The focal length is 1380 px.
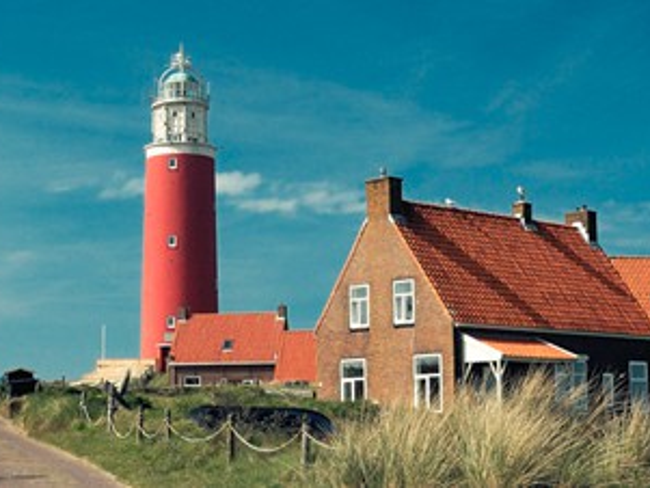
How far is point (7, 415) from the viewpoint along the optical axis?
1317 inches

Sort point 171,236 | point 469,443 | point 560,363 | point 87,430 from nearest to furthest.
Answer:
point 469,443
point 87,430
point 560,363
point 171,236

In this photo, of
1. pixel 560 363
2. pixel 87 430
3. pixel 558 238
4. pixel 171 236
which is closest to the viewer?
pixel 87 430

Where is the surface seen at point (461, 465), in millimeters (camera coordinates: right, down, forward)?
(1348, 2200, 13818)

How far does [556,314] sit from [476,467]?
20.8 m

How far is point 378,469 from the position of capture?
13829 millimetres

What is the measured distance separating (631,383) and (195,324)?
24.7 metres

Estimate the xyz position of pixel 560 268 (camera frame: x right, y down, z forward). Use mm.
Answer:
(6140, 649, 36532)

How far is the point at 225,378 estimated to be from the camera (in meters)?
56.6

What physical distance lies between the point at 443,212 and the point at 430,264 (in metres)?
3.00

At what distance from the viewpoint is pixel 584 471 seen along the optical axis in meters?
14.5

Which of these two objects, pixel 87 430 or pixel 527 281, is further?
pixel 527 281

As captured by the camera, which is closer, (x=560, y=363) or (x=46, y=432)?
(x=46, y=432)

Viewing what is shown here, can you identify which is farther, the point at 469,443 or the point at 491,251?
the point at 491,251

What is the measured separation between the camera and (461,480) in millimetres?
13700

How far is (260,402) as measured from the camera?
35.3m

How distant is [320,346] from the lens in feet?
115

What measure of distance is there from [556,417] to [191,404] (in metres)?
19.3

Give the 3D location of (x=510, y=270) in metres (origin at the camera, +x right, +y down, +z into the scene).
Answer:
(4.62, 0.67, 34.74)

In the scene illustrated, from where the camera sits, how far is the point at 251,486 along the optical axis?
16.2 metres

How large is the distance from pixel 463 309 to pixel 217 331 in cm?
2640

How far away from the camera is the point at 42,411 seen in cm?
2855

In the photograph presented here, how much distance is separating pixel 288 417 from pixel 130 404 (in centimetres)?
965
